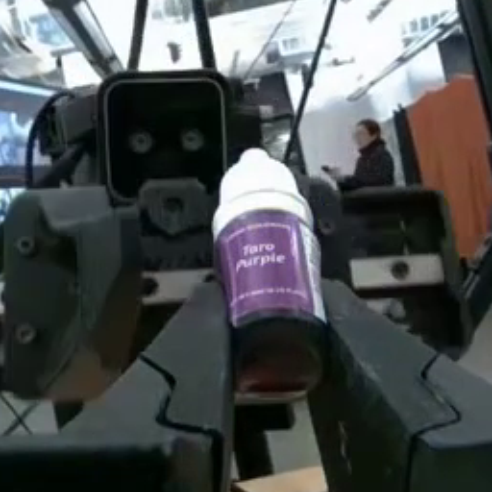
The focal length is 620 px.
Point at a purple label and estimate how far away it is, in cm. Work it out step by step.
Location: (264, 243)
Endpoints: (222, 272), (317, 263)
Apparent span = √((317 - 222)² + (272 - 263)²) = 95 px
Actual span ≈ 1.6 cm
Depth = focal length · actual span / apparent span = 620 · 1.6 / 95 = 10.4 cm
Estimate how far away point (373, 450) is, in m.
0.070
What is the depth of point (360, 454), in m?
0.075
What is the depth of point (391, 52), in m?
5.078
